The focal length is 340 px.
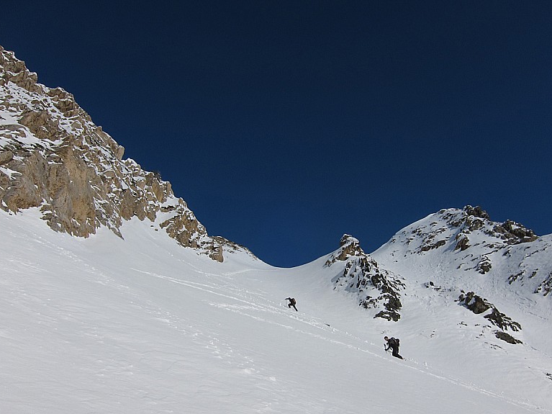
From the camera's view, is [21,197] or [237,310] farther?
[21,197]

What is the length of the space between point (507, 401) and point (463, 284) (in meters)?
34.8

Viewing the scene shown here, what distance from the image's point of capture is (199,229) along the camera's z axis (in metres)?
76.4

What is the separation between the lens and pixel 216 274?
4565cm

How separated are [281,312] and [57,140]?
3865 centimetres

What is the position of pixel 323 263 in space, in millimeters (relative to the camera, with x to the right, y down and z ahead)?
(8414, 9938, 59439)

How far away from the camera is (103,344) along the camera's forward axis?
742 cm

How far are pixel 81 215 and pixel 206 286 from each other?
1582 cm

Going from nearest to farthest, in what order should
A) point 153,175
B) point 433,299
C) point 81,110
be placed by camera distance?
1. point 433,299
2. point 81,110
3. point 153,175

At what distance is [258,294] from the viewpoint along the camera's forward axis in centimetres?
3607

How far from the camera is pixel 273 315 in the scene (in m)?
23.2

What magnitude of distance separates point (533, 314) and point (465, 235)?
26.7 meters

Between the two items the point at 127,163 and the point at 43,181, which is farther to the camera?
the point at 127,163

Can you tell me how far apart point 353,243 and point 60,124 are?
48757 mm

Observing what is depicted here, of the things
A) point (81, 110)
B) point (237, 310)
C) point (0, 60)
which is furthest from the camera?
point (81, 110)

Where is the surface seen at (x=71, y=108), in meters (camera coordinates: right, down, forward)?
(-35.97, -17.35, 59.31)

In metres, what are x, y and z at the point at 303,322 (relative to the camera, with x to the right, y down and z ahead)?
(1.98, 8.31, 24.26)

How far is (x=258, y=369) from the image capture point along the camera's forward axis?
938 cm

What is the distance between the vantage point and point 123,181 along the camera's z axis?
198 feet

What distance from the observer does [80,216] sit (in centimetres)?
3401

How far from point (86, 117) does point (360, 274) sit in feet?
194

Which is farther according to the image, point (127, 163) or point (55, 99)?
point (127, 163)

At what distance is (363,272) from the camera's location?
46.5 m
